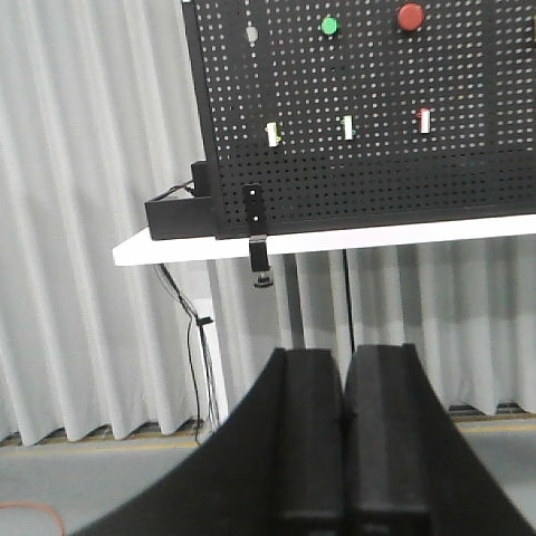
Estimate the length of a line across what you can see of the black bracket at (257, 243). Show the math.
Physical span ~ 18.0 cm
Edges: (251, 185), (263, 287)
Span in the image = sqrt((263 - 251)**2 + (287 - 185)**2) = 103 px
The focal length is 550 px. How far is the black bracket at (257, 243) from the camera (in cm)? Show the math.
Depth = focal length * physical span / span in the image = 550 * 18.0 / 103 = 96.1 cm
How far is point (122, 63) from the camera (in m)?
1.661
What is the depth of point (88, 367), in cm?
189.0
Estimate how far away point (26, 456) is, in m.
1.875
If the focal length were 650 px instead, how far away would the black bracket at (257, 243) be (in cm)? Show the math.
Depth = focal length * physical span / span in the image = 650 * 18.0 / 103 = 113.6 cm
